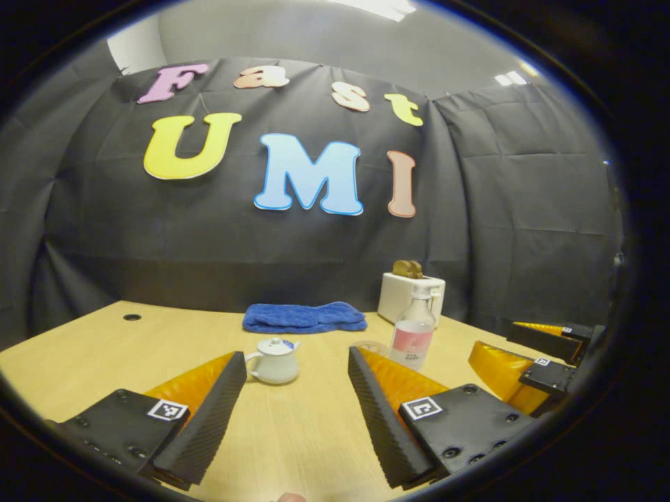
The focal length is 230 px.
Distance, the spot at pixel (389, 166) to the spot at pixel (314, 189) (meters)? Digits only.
0.369
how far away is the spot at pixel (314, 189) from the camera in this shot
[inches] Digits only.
29.8
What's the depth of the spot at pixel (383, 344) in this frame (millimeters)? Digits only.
525
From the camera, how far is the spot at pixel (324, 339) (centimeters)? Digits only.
56.0
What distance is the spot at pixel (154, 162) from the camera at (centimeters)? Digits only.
54.2
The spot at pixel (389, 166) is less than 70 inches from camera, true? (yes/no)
yes
